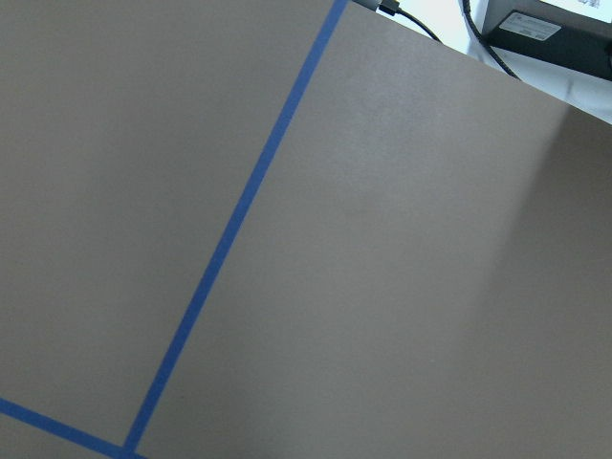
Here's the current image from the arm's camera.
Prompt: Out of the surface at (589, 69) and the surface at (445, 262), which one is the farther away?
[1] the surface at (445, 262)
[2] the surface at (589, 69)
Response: [2] the surface at (589, 69)

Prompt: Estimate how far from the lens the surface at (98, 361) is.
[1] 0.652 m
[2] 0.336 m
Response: [2] 0.336 m

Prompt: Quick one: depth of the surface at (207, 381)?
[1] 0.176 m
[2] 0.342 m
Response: [2] 0.342 m

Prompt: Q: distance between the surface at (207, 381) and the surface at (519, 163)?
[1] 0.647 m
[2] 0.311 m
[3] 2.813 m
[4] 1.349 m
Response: [2] 0.311 m

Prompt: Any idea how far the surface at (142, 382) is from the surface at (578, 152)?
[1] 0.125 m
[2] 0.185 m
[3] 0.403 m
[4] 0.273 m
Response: [3] 0.403 m

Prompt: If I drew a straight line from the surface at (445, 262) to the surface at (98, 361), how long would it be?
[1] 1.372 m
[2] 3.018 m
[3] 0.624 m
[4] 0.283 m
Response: [4] 0.283 m

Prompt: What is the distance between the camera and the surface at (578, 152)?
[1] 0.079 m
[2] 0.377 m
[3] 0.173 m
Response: [2] 0.377 m

